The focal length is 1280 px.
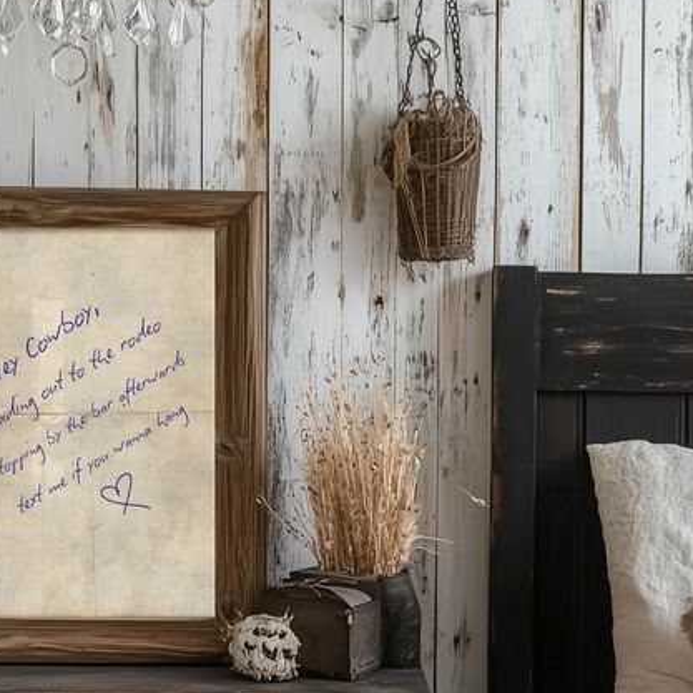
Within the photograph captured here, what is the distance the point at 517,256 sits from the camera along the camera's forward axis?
2.52 meters

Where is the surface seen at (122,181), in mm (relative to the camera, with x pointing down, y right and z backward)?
(-321, -438, -2518)

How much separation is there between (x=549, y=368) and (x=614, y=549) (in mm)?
386

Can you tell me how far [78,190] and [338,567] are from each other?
2.84ft

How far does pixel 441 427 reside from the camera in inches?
99.1

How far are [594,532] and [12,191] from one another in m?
1.29

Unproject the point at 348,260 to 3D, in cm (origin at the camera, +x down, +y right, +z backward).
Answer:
(-17, 0, -252)

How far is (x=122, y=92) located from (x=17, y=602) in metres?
1.00

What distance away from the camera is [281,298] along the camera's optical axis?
8.27 feet

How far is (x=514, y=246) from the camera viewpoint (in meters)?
2.52

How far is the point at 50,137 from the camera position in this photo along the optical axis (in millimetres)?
2521

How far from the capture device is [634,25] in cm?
252

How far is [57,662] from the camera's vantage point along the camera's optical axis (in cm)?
240

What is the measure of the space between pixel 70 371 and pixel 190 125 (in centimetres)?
53

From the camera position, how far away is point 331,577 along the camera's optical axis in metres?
2.29

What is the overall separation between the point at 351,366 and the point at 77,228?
59 cm

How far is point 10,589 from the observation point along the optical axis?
96.1 inches

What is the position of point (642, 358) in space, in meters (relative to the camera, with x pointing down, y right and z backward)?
(0.02, 0.57, -2.44)
